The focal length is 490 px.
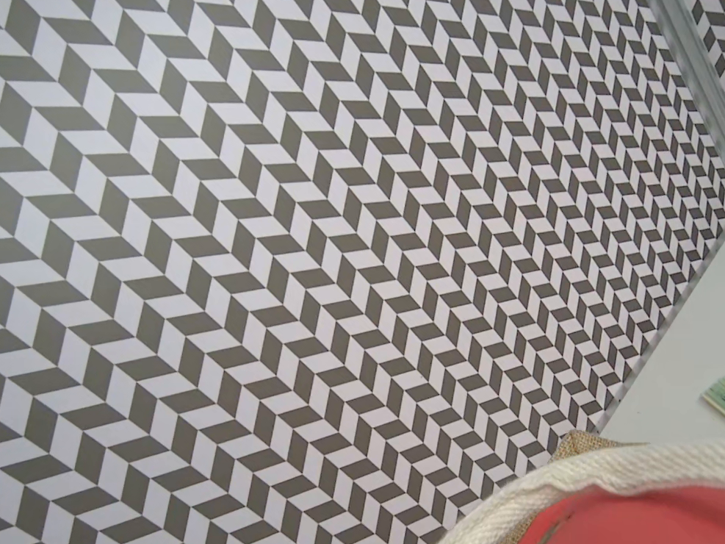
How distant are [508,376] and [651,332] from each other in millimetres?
261

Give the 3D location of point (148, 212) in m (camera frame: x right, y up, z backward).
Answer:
(-0.167, 0.041, -0.478)

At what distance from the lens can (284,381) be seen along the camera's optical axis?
0.496 metres

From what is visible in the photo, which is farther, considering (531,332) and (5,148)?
(531,332)

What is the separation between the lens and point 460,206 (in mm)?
564

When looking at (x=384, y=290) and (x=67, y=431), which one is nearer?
(x=67, y=431)

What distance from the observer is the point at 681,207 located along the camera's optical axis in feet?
2.215

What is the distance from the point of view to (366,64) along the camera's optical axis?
54.0 centimetres

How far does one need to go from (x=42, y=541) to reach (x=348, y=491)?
23.6 centimetres

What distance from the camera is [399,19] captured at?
0.552 metres

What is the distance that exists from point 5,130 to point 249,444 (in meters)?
0.285

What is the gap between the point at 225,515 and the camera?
47.2 centimetres

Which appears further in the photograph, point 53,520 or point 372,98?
point 372,98

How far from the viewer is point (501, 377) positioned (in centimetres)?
56.7

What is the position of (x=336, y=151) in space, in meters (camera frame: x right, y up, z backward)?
(-0.017, 0.109, -0.527)

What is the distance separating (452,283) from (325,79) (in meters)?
0.228

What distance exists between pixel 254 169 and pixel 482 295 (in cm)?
26.6

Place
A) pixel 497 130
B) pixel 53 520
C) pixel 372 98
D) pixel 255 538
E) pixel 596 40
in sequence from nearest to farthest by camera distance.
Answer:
pixel 53 520
pixel 255 538
pixel 372 98
pixel 497 130
pixel 596 40

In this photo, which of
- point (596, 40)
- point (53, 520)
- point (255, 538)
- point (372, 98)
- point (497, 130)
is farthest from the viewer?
point (596, 40)

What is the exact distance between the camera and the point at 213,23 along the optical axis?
49.9 cm

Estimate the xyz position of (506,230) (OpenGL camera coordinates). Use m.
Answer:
(0.176, 0.047, -0.581)

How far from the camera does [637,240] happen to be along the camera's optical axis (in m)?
0.645

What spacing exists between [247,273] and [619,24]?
1.885 feet
